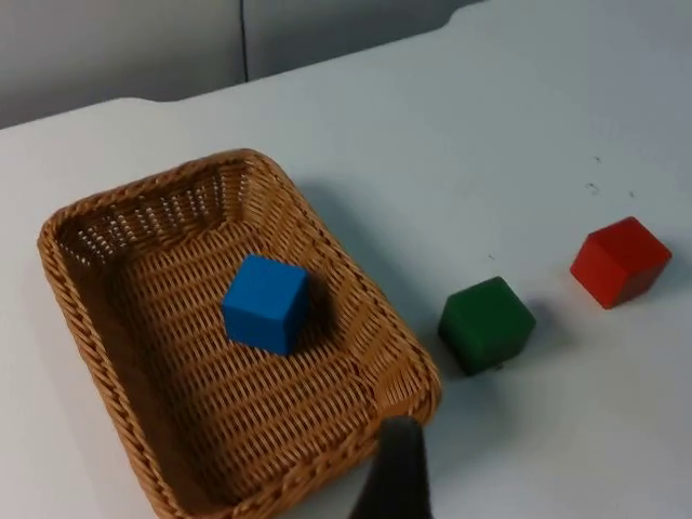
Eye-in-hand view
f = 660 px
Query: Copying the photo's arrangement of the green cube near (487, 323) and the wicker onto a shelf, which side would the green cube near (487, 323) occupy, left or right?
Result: right
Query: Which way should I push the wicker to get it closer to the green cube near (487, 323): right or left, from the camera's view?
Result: right
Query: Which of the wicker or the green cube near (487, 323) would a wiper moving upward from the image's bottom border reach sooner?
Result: the wicker
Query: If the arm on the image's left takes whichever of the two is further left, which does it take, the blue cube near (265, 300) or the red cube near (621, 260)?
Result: the blue cube
